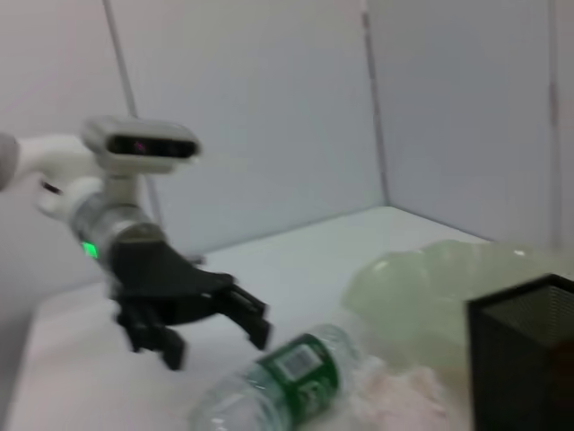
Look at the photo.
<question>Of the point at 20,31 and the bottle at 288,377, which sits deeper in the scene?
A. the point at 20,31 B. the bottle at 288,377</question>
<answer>A</answer>
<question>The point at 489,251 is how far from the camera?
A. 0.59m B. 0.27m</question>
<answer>A</answer>
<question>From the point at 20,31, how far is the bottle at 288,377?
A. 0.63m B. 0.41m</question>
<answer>A</answer>
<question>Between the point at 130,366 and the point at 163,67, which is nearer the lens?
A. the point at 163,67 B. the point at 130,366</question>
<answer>B</answer>
